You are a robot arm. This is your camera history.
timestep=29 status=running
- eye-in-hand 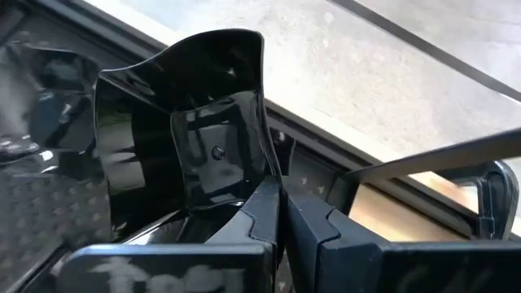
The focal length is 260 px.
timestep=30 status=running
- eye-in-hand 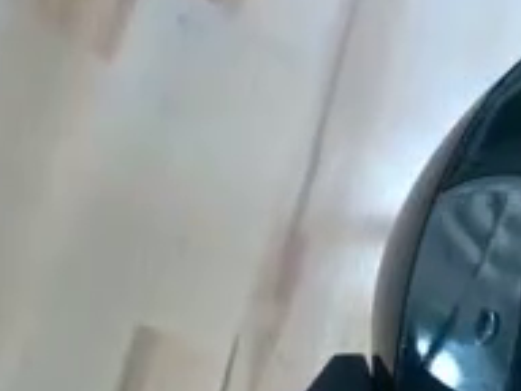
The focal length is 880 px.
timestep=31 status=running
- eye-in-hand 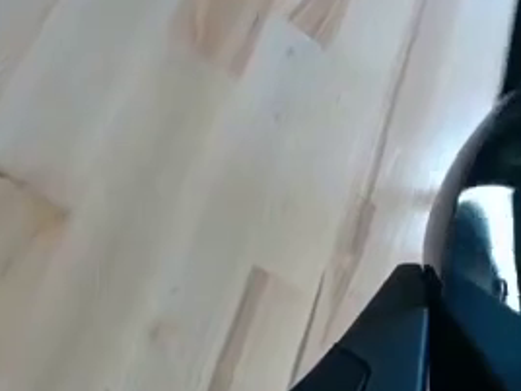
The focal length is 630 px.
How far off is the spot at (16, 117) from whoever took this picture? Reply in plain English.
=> Relative to the camera, the spot at (16, 117) sits at a depth of 0.262 m.
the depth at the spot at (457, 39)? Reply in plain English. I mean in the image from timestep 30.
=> Along the camera's viewing axis, the spot at (457, 39) is 0.464 m out.
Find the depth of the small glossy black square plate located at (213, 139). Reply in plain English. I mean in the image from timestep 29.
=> The small glossy black square plate located at (213, 139) sits 0.139 m from the camera.
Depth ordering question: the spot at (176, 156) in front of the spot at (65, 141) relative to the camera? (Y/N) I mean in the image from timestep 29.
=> Y
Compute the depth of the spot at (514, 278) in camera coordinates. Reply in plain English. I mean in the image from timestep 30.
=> The spot at (514, 278) is at a depth of 0.122 m.
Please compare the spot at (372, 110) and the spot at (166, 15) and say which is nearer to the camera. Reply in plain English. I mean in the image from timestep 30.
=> Out of the spot at (372, 110) and the spot at (166, 15), closest to the camera is the spot at (166, 15).
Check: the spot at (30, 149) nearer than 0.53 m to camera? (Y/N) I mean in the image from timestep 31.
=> Y
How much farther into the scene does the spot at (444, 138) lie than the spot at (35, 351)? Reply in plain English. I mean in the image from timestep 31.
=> Relative to the spot at (35, 351), the spot at (444, 138) is further back by 0.152 m.
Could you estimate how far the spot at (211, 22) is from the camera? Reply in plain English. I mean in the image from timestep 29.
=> The spot at (211, 22) lies at roughly 1.170 m from the camera.
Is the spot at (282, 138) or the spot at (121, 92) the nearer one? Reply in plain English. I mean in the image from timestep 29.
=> Between the spot at (282, 138) and the spot at (121, 92), the one closer to the camera is the spot at (121, 92).
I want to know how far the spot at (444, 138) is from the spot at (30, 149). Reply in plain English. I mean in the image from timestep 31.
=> Between the spot at (444, 138) and the spot at (30, 149), the distance is 0.257 m.
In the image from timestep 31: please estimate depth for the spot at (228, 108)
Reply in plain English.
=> The spot at (228, 108) appears at a camera distance of 0.316 m.
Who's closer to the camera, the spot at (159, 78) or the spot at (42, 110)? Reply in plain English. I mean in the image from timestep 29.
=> Comparing the spot at (159, 78) with the spot at (42, 110), the nearer to the camera is the spot at (159, 78).
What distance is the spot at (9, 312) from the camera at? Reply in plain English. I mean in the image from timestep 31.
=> The camera sees the spot at (9, 312) at a depth of 0.256 m.
